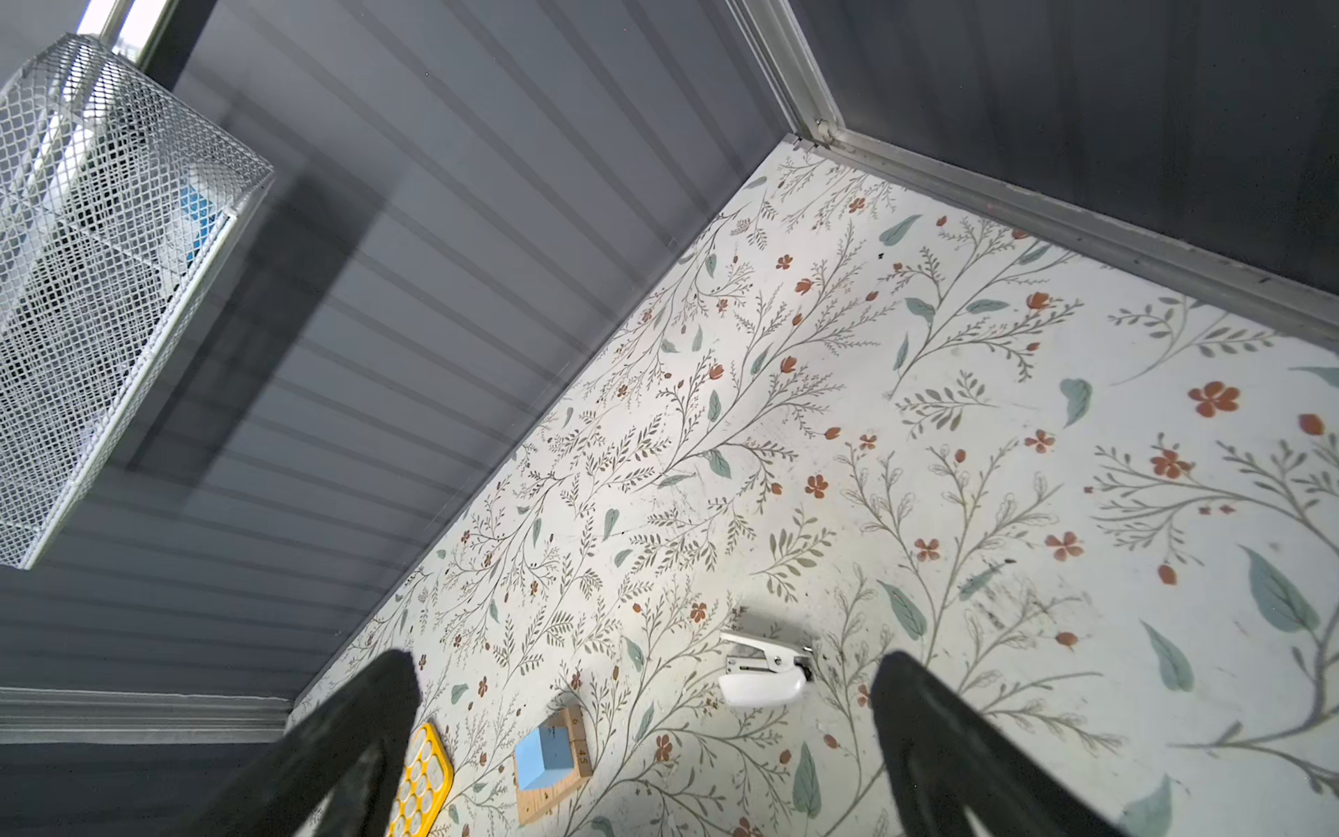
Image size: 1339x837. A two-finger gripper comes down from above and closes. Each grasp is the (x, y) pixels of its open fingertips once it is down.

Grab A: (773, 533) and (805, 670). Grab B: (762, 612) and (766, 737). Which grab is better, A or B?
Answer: B

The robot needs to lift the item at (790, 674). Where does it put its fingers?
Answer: [[773, 619], [773, 730]]

